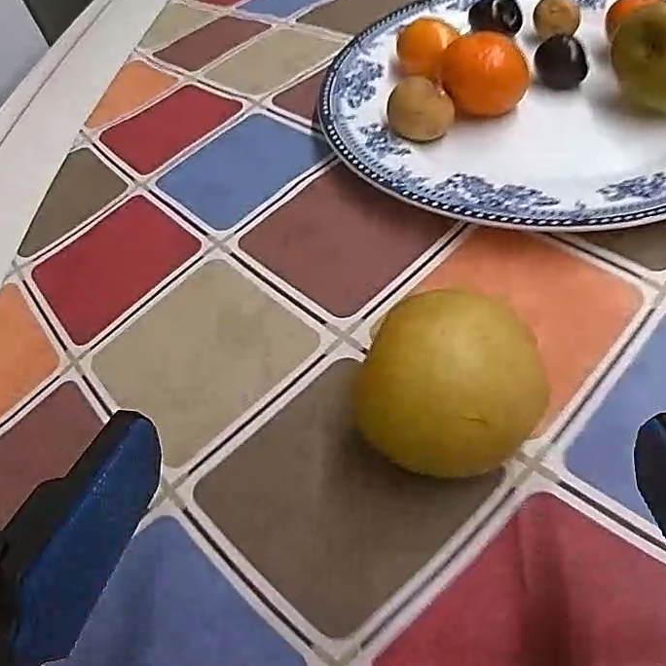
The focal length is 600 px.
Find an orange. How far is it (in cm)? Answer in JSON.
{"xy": [482, 64], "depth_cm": 24.3}
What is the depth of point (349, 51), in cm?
30.8
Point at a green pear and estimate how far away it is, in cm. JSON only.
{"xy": [660, 47], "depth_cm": 22.1}
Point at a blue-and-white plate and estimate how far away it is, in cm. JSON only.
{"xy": [574, 162], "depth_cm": 23.3}
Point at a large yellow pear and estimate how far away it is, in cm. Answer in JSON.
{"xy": [450, 386], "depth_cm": 13.2}
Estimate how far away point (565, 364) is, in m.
0.176
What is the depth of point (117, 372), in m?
0.199
